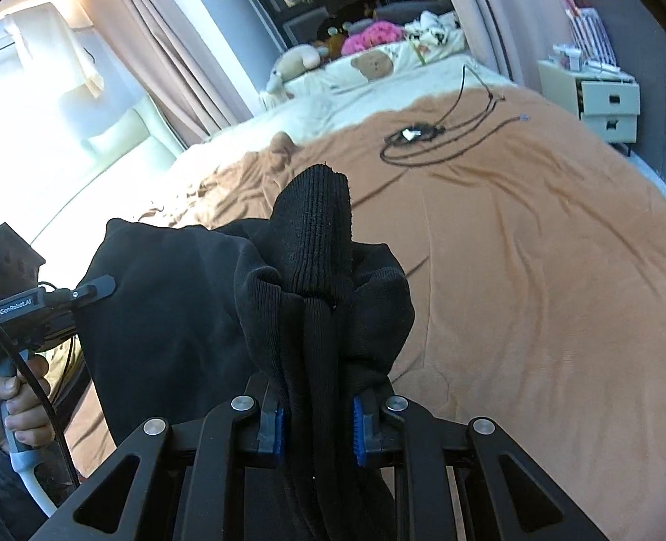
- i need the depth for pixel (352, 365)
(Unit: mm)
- 92 mm.
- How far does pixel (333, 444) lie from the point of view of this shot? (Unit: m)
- 0.081 m.
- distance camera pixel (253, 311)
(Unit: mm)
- 86 mm.
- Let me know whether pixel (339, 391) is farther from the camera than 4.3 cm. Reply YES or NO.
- YES.
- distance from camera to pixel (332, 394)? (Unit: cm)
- 8.3 cm.
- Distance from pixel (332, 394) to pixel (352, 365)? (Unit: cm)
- 1.3 cm.
